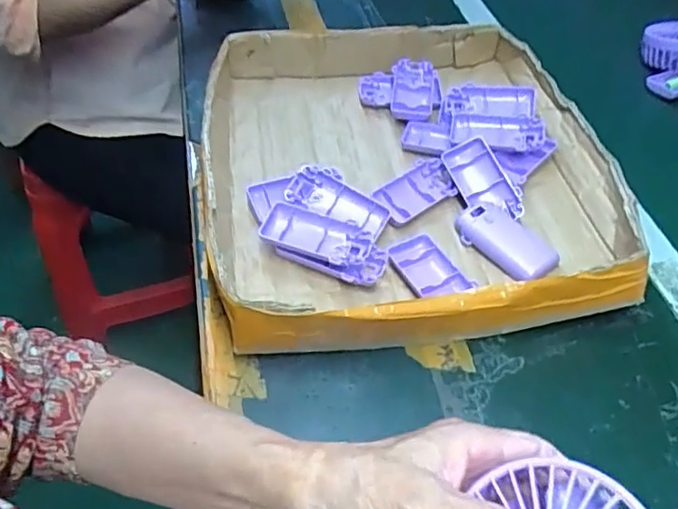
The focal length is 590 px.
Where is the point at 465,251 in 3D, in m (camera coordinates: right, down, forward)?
(0.119, -0.003, 0.549)

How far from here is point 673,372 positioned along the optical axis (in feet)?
1.553

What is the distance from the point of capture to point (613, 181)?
0.554 m

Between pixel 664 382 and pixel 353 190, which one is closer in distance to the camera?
pixel 664 382

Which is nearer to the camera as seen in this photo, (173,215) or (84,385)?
(84,385)

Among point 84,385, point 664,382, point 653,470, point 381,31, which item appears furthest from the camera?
point 381,31

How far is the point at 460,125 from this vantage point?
25.66 inches

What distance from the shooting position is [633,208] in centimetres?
51.0

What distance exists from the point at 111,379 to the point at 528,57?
1.942ft

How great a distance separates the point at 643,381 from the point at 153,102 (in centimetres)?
78.9

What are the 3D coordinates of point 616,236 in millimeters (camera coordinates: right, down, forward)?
(247, -16, 523)

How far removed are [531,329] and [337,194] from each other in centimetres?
21.1

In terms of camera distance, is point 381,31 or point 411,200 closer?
point 411,200

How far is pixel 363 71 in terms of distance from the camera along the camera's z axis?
0.745 meters

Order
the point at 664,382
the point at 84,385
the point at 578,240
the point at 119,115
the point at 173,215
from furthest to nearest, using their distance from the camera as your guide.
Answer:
1. the point at 173,215
2. the point at 119,115
3. the point at 578,240
4. the point at 664,382
5. the point at 84,385

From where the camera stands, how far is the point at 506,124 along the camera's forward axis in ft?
2.091

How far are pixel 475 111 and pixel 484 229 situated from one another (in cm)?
19.7

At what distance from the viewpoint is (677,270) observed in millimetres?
536

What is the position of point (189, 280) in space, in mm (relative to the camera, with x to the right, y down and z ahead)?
(-331, 57, 1300)

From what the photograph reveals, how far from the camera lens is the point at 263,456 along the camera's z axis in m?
0.275

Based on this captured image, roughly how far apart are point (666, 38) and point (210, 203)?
0.645 metres

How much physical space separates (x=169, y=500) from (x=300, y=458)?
0.095 m

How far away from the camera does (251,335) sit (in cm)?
43.8
